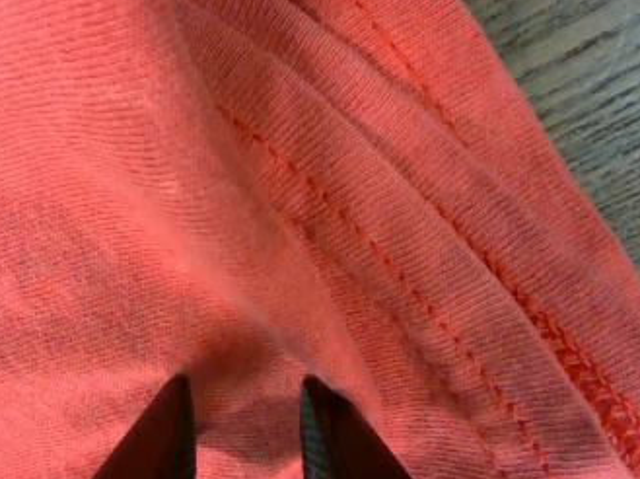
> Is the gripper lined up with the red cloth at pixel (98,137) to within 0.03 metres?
No
